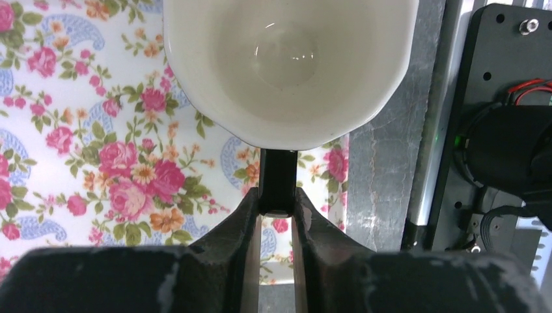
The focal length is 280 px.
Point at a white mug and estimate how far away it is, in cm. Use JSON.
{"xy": [290, 66], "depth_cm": 12.0}
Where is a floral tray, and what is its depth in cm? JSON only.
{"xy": [125, 173], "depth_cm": 20.7}
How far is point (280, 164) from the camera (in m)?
0.122
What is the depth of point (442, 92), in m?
0.215
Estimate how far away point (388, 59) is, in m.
0.093
